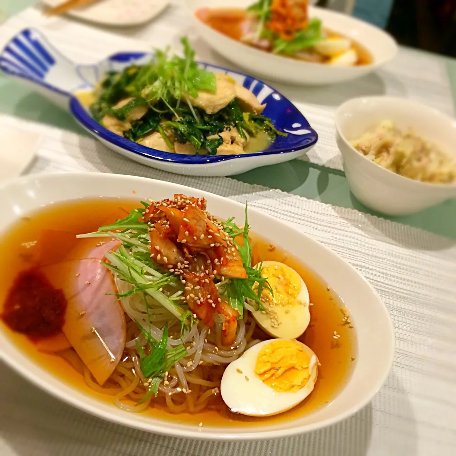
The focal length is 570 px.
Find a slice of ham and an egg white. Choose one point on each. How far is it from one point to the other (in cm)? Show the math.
Slice of ham: at (90, 313), depth ≈ 32.5 cm
Egg white: at (258, 390), depth ≈ 30.9 cm
Gap across the image ≈ 10.2 cm
Depth gap = 32.5 - 30.9 = 1.6 cm
Distance = √(gap across the image² + depth gap²) = √(10.2² + 1.6²) = 10.3 cm
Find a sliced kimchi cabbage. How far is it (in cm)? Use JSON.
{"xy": [195, 256], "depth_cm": 32.2}
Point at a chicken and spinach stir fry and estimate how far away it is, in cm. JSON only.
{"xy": [181, 108], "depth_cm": 43.6}
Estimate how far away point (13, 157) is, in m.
0.40
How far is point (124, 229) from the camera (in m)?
0.33
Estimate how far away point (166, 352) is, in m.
0.31
